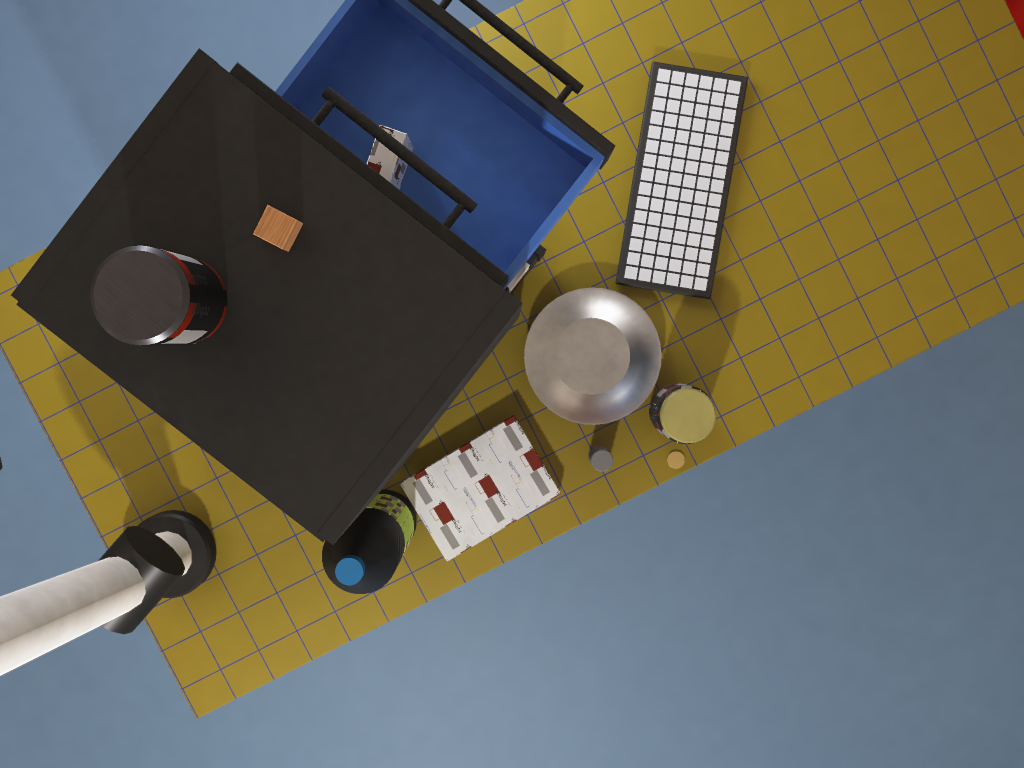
Operator: Less than 0.3 metres from the camera: is that where the cube at x=278, y=228 is? Reply YES or NO.
Robot: NO
Operator: Next: the can at x=157, y=297 or the spot at pixel x=505, y=423, which is closer to the camera?
Robot: the can at x=157, y=297
Operator: Give the depth of the spot at pixel x=75, y=198 relative to the camera. [m]
Robot: 2.06 metres
Operator: What distance separates the coin at x=675, y=459 from the camera in m?
Robot: 1.42 metres
Operator: What distance is the keyboard at x=681, y=180 from the camera at in m?
Robot: 1.39 metres
Operator: Find the distance between the spot at pixel x=705, y=417 and the camera. [m]
Robot: 1.31 metres
Operator: Is the spot at pixel x=801, y=158 out past 3 metres from the camera? Reply YES or NO.
Robot: NO
Operator: How far does the keyboard at x=681, y=180 sit from the spot at pixel x=699, y=112 in m?
Robot: 0.09 metres
